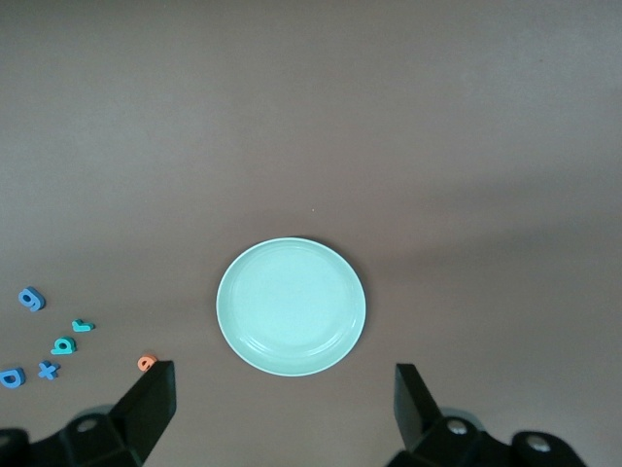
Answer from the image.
Along the gripper's pointing direction, would the green plate at (292, 305) lie beyond a 10cm advance?
[A] Yes [B] No
[A]
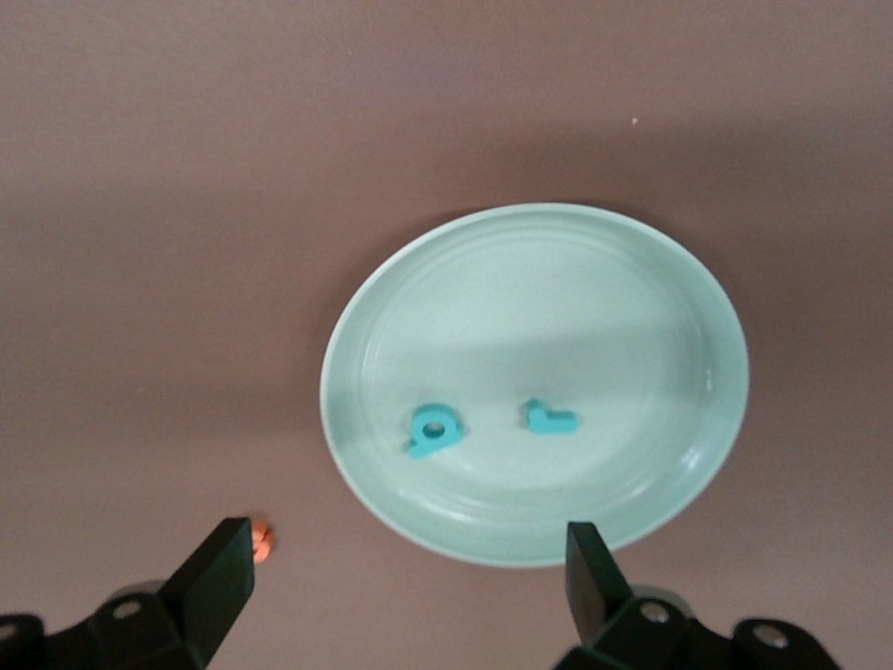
Along the gripper's pointing direction, would the green plate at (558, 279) lie beyond a 16cm advance?
[A] Yes [B] No
[B]
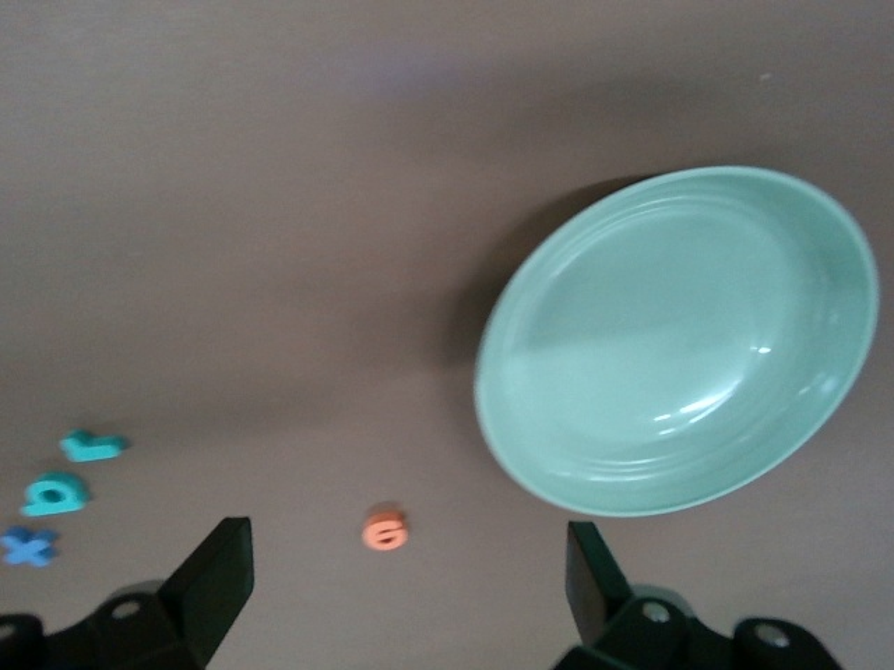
Along the gripper's pointing direction, would the green plate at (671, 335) lie beyond a 30cm advance?
[A] No [B] Yes
[A]
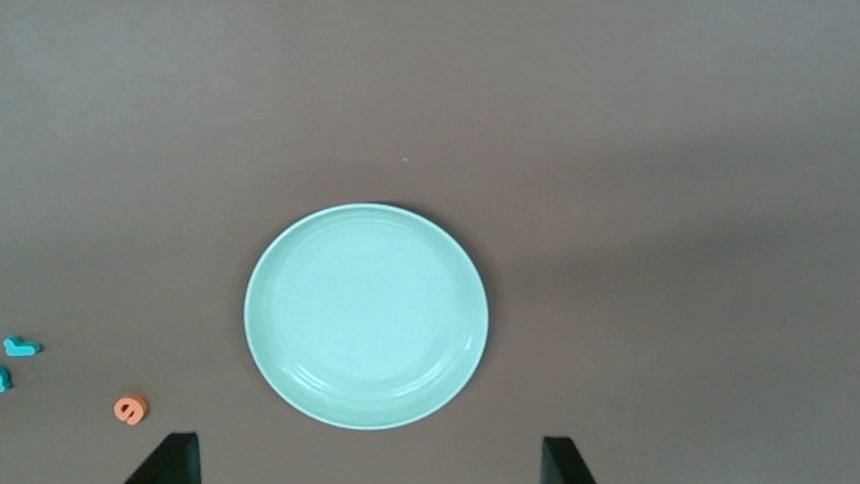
Along the gripper's pointing direction, would the empty green plate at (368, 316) lie beyond a 40cm advance?
[A] Yes [B] No
[B]
